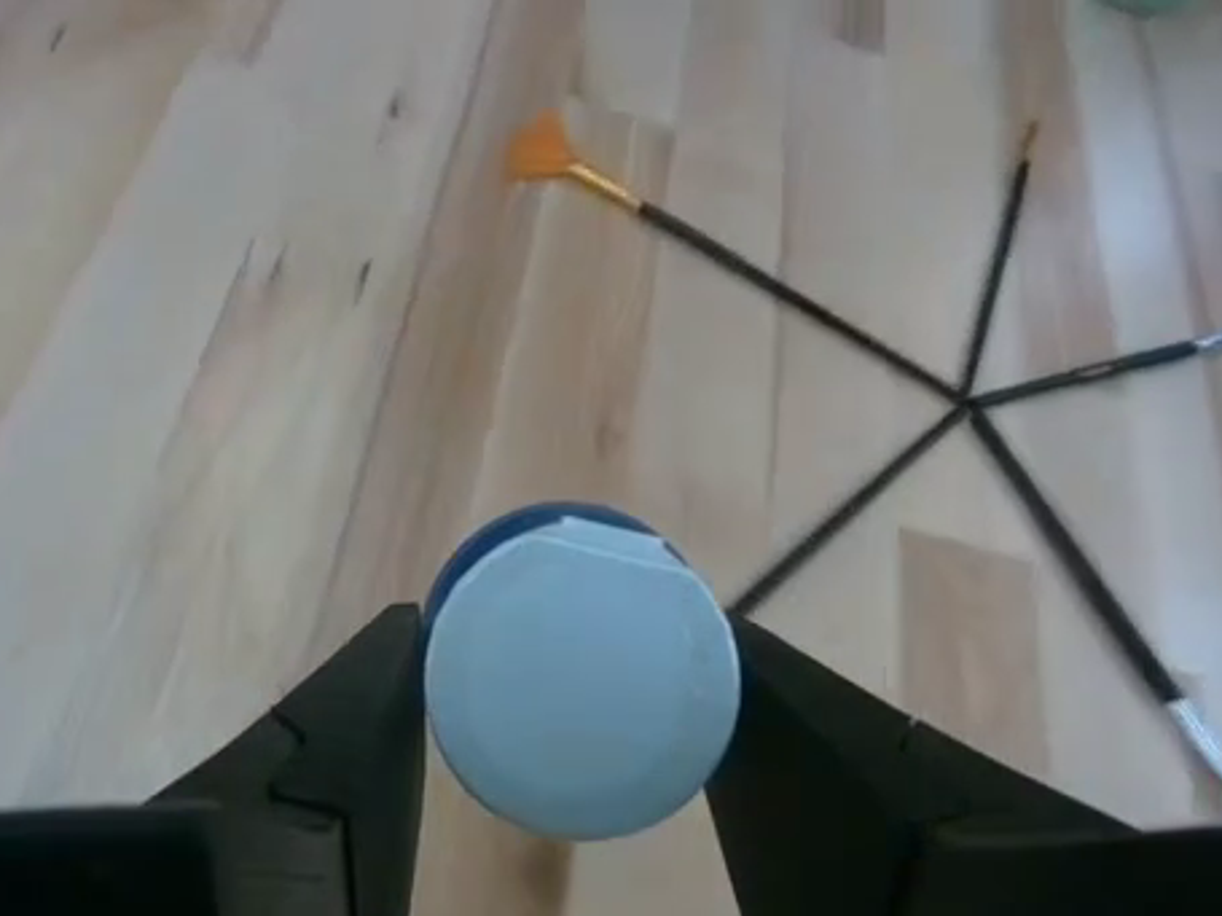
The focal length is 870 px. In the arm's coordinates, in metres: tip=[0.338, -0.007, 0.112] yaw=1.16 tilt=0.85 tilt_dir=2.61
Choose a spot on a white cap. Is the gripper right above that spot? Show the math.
White cap: pixel (581, 667)
Spot straight below the gripper: (585, 643)
Error right in the picture ≈ -0.007 m
Error up in the picture ≈ -0.012 m
Picture right, in the arm's axes = (cos(yaw), sin(yaw)) = (cos(1.16), sin(1.16)) = (0.399, 0.917)
Picture up, in the arm's axes = (-sin(yaw), cos(yaw)) = (-0.917, 0.399)
Move = error right × picture right + error up × picture up = -0.007 × (0.399, 0.917) + (-0.012) × (-0.917, 0.399) = (0.008, -0.011) m
Goal = tip + move = (0.338, -0.007) + (0.008, -0.011) = (0.346, -0.018) m
Distance to move = √(0.008² + (-0.011)²) = 0.014 m
Lined up (within 0.02 m)? 0.014 < 0.02, so yes
